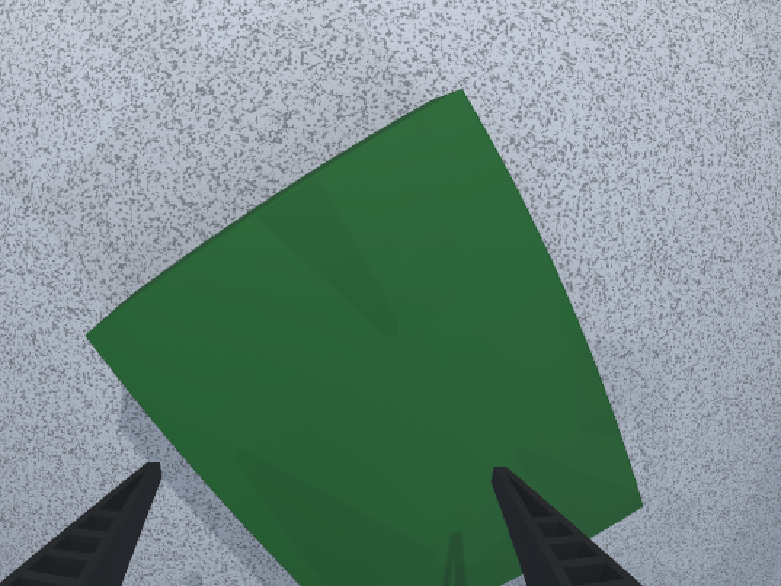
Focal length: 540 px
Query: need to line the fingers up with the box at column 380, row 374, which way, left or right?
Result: Right
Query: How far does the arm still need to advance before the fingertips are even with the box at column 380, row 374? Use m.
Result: Around 0.035 meters
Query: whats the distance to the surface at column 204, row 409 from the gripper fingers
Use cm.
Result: Around 5.5 centimeters
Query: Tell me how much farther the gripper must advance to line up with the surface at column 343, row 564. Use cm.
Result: Around 3.7 centimeters
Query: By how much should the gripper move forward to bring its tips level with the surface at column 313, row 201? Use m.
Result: Around 0.034 meters
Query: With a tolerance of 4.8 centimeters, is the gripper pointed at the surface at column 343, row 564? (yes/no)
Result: No
